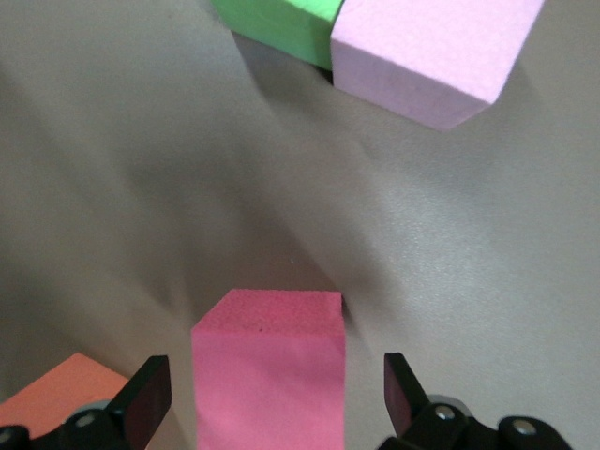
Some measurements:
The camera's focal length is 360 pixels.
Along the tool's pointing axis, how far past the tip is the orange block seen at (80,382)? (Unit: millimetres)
25 millimetres

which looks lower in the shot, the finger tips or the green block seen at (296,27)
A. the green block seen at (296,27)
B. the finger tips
B

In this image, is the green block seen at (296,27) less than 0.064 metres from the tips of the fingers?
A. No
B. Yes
A

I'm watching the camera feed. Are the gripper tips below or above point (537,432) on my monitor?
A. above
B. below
A

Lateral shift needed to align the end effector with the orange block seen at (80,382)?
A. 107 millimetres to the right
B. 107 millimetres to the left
B

